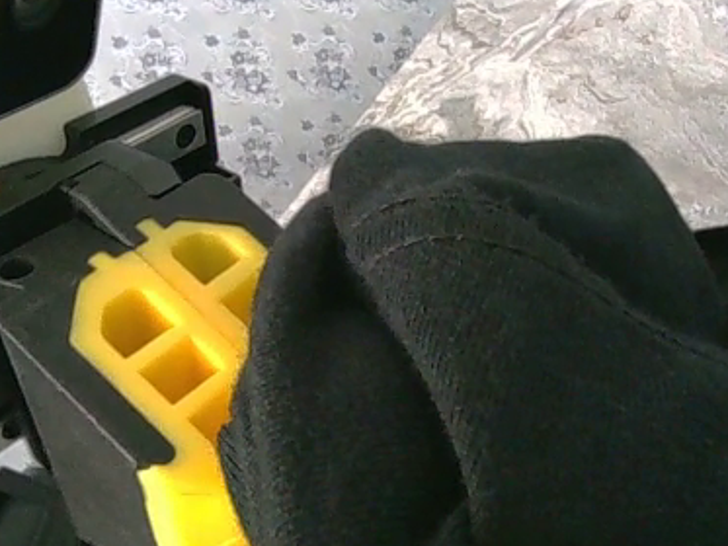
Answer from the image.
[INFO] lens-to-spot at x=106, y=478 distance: 0.12m.
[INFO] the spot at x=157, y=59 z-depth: 0.70m.
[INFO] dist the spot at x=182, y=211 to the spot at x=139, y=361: 0.03m.
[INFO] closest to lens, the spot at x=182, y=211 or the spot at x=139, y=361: The spot at x=139, y=361.
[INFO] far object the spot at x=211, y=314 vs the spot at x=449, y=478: The spot at x=211, y=314.
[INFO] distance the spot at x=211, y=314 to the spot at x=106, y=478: 0.03m.
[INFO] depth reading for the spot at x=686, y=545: 0.08m.
